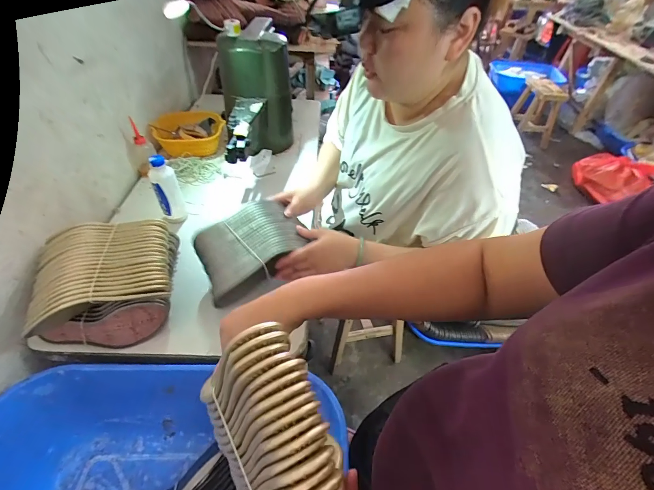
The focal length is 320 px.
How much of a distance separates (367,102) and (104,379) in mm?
731

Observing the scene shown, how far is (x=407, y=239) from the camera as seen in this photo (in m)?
0.663

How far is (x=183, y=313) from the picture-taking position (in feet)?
3.005

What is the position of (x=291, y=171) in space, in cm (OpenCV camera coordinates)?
(-11.3, -23.7, 103.1)

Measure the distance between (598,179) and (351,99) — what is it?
2216 mm

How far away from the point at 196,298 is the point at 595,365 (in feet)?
3.085

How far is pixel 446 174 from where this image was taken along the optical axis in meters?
0.516

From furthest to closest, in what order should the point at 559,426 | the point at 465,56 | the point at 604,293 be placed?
the point at 465,56
the point at 604,293
the point at 559,426

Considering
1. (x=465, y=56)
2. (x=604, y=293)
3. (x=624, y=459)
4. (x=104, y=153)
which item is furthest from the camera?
(x=104, y=153)

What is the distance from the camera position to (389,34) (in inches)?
17.21

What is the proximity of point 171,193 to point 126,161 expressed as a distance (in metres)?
0.271

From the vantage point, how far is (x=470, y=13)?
0.429 metres

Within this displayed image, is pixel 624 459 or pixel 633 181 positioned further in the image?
pixel 633 181

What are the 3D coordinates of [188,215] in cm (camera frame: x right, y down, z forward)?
(-37.6, -8.0, 86.3)

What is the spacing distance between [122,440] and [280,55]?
1034 millimetres

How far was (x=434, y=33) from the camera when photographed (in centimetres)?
43.4

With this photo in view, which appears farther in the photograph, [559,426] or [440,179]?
[440,179]

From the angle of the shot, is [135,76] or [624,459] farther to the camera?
[135,76]

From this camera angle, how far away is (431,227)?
56.9cm

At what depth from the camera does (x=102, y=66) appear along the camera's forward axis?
823mm

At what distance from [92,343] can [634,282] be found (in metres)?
0.745

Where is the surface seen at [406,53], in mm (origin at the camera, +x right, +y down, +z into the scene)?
(117, -282, 469)

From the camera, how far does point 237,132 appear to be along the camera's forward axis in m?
0.812
